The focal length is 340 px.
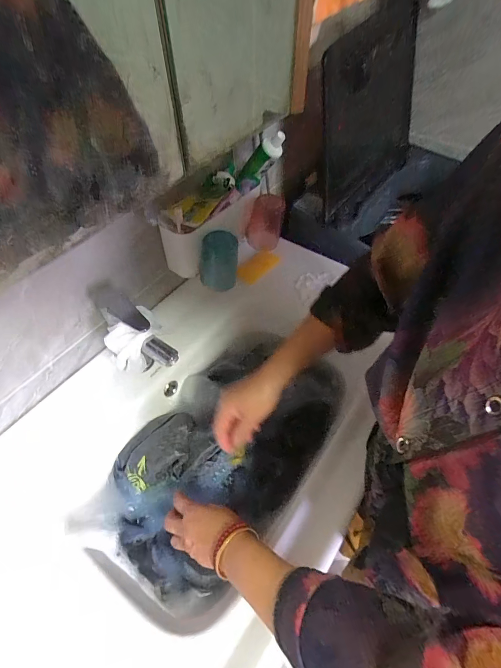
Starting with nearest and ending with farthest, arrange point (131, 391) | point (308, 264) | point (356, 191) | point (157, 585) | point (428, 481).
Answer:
point (428, 481) < point (157, 585) < point (131, 391) < point (308, 264) < point (356, 191)

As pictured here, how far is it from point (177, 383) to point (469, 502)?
468 millimetres

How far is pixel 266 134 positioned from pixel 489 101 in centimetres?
80.8

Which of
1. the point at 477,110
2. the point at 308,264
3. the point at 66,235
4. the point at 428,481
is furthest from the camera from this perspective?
the point at 477,110

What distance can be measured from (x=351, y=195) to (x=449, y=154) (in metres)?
0.422

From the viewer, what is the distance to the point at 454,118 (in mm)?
941

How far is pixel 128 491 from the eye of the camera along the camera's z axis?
0.534 metres

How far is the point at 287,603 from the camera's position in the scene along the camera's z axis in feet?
0.973

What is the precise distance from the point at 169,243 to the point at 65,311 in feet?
0.604

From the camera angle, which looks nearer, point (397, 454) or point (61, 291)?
point (397, 454)

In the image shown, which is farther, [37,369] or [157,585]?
[37,369]

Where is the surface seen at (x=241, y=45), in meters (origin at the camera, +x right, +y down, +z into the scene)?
(-0.010, -0.325, 0.386)

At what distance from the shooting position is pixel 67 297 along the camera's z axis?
47.9 cm

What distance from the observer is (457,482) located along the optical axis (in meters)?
0.253

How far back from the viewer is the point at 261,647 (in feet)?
1.211

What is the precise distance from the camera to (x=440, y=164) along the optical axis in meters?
0.968

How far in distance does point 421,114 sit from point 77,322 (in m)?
0.999

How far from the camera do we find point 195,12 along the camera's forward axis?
279mm

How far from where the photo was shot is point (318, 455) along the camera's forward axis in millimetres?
531

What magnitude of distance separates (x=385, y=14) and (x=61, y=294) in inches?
30.22

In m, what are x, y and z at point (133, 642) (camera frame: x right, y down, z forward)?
(-0.139, 0.367, 0.408)

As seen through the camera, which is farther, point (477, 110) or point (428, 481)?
point (477, 110)

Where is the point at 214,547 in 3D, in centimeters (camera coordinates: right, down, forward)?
(-4.1, 24.4, 39.2)
